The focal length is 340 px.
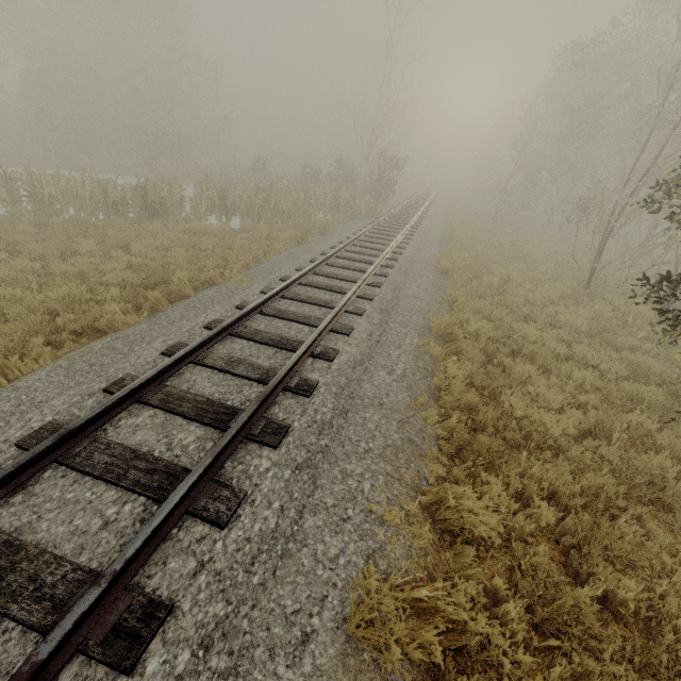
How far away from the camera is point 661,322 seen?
220 inches

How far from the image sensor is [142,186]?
14055mm

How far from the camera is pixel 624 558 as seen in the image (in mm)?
3732

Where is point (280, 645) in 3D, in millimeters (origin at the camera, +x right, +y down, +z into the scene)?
(-447, 2266, 2531)

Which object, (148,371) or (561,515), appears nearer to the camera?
(561,515)

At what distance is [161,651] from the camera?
2307mm

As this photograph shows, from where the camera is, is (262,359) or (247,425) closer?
(247,425)

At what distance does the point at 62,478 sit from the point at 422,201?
33.3 metres

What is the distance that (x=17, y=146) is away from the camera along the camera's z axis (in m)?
26.7

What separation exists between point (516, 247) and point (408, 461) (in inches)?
682

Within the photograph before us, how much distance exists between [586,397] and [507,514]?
3.62 meters

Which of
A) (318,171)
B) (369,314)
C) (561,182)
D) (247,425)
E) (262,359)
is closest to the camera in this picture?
(247,425)

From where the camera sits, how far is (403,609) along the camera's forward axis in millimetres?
2961

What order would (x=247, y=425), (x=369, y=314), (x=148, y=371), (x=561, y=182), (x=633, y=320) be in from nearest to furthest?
(x=247, y=425) → (x=148, y=371) → (x=369, y=314) → (x=633, y=320) → (x=561, y=182)

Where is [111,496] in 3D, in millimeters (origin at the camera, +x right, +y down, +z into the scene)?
(-2179, 1482, 3236)

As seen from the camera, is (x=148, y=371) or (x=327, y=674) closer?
(x=327, y=674)

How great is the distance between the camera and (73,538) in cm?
287

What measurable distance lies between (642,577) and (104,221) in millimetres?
17398

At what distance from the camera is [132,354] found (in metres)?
5.50
